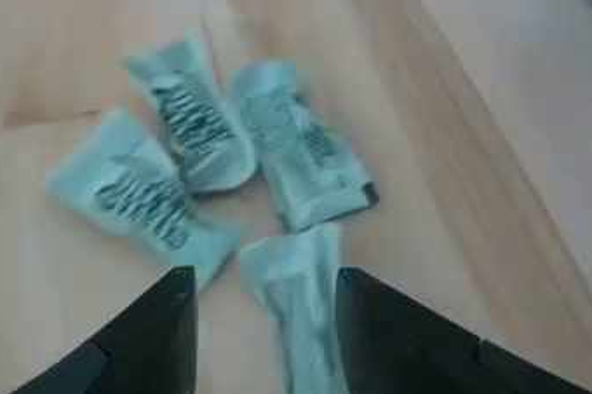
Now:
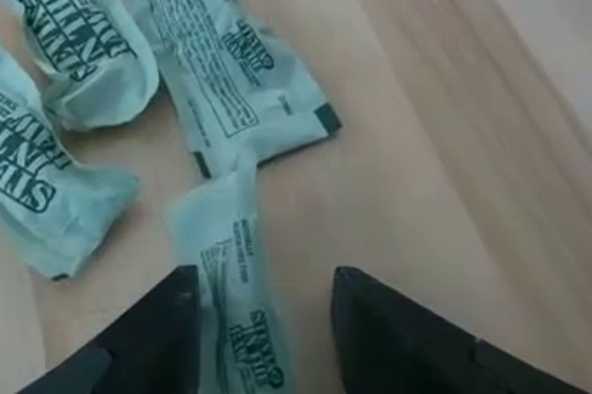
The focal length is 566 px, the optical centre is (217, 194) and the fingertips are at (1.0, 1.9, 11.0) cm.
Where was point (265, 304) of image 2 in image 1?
[329, 321]
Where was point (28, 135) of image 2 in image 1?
[167, 194]
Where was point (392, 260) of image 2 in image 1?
[412, 293]
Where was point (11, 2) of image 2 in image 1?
[148, 96]
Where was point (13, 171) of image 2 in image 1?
[158, 220]
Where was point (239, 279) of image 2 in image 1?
[312, 303]
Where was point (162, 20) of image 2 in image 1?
[257, 116]
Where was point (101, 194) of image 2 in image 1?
[217, 239]
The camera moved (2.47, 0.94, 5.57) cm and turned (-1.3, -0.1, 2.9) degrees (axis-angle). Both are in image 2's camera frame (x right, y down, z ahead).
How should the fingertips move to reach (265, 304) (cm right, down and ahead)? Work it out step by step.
Same point in image 1: (329, 321)
Lens distortion: small
With the camera's turn undone = (329, 321) rotated by (1.3, 0.1, -2.9) degrees = (335, 302)
Disparity in x = 335 − 265 = 70 px
Pixels from centre = 335 − 217 = 118 px
Depth = (focal length × move right − pixels from centre × move ahead) / disparity = (566 × 2.47 − 118 × 5.57) / 70 = (1398.02 − 657.26) / 70 = 740.76 / 70 = 10.6 cm
Right of the camera = (x − centre x) × depth / focal length = (265 − 217) × 10.6 / 566 = 0.9 cm
Down from the camera = (y − centre y) × depth / focal length = (304 − 194) × 10.6 / 566 = 2.1 cm
From the fingertips = (right, down, depth) − fingertips = (0.9, 2.1, 10.6) − (1.0, 1.9, 11.0) = (-0.1, 0.2, -0.4) cm
If I closed now, would that point be between the fingertips? yes
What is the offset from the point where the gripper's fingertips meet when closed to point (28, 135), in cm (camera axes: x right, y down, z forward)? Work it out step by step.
Same point in image 1: (167, 194)
Lens distortion: small
With the camera's turn undone = (167, 194) rotated by (1.3, 0.1, -2.9) degrees = (168, 184)
Disparity in x = 168 − 28 = 140 px
Pixels from centre = 168 − 217 = -49 px
Depth = (focal length × move right − pixels from centre × move ahead) / disparity = (566 × 2.47 − (-49) × 5.57) / 140 = (1398.02 − (-272.93)) / 140 = 1670.95 / 140 = 11.9 cm
Right of the camera = (x − centre x) × depth / focal length = (28 − 217) × 11.9 / 566 = -4.0 cm
Down from the camera = (y − centre y) × depth / focal length = (135 − 194) × 11.9 / 566 = -1.2 cm
From the fingertips = (right, down, depth) − fingertips = (-4.0, -1.2, 11.9) − (1.0, 1.9, 11.0) = (-5.0, -3.1, 0.9) cm
If I closed now, would that point be between the fingertips? no
